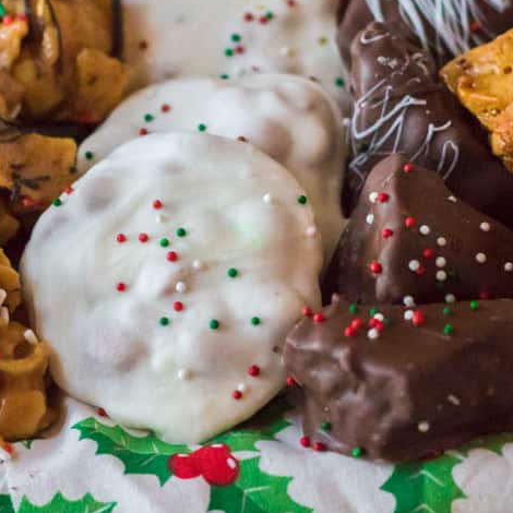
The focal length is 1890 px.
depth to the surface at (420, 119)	431 millimeters
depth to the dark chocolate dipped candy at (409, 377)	387 millimeters
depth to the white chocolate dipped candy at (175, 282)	418 millimeters
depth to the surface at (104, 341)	415 millimeters
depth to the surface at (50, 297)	422 millimeters
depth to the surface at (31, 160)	438 millimeters
